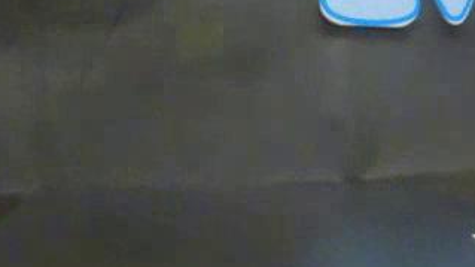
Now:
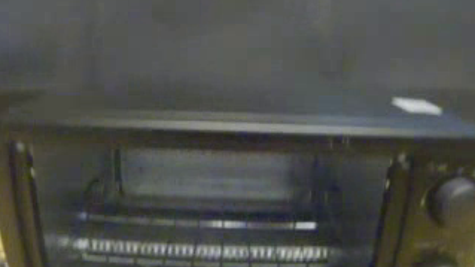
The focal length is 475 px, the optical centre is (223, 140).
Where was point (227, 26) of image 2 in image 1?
[221, 102]
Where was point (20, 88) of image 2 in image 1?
out of view
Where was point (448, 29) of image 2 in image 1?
out of view
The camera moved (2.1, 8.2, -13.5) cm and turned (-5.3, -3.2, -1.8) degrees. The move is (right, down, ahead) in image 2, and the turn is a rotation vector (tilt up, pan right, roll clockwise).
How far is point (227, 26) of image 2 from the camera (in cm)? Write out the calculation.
Same point in image 1: (221, 102)
Lens distortion: too large to triangulate
Depth by eye ~ 60.9 cm
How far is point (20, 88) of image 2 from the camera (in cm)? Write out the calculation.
Same point in image 1: out of view, so can't triangulate
Depth by eye ~ 62.2 cm
